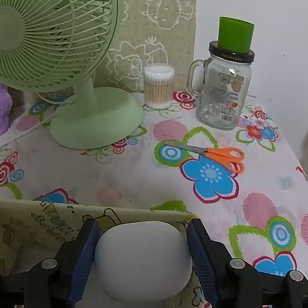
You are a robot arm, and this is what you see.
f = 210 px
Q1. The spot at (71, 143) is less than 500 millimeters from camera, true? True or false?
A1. true

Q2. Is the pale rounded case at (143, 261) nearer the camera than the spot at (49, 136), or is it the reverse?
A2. The pale rounded case at (143, 261) is closest.

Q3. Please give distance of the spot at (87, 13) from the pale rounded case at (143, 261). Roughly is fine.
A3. Looks like 199 millimeters.

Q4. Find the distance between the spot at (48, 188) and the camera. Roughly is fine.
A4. The depth is 260 millimeters.

